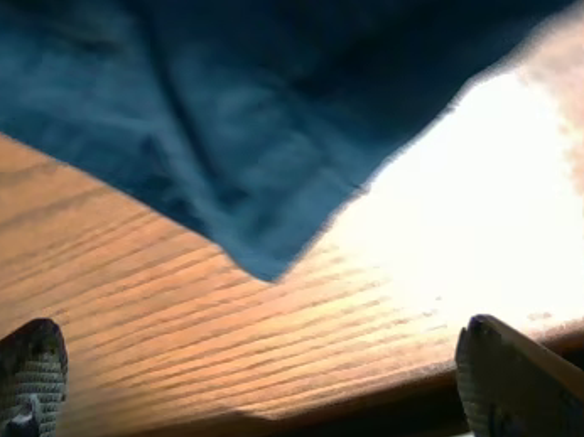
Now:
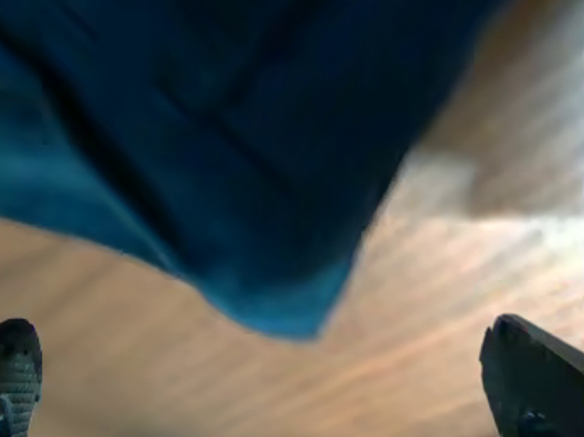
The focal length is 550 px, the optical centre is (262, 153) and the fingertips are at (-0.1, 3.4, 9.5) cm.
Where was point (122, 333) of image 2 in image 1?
[63, 261]
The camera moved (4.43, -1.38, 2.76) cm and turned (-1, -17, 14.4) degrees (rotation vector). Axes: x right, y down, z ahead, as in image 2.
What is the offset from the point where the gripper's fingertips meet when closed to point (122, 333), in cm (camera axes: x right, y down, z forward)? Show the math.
Match in image 1: (63, 261)
Lens distortion: small
Without the rotation = (63, 261) rotated by (1, 17, -14.4) degrees = (262, 270)
Parallax in x = 262 - 122 = 140 px
Pixels from centre = 262 - 262 = 0 px
Depth = (focal length * move right - pixels from centre * move ahead) / parallax = (550 * 4.43 - 0 * 2.76) / 140 = (2436.5 - 0) / 140 = 2436.5 / 140 = 17.4 cm
Right of the camera = (x - centre x) * depth / focal length = (122 - 262) * 17.4 / 550 = -4.4 cm
Down from the camera = (y - centre y) * depth / focal length = (333 - 153) * 17.4 / 550 = 5.7 cm
Offset = (right, down, depth) - fingertips = (-4.4, 5.7, 17.4) - (-0.1, 3.4, 9.5) = (-4.3, 2.3, 7.9) cm
Would the fingertips close on that exact spot? no
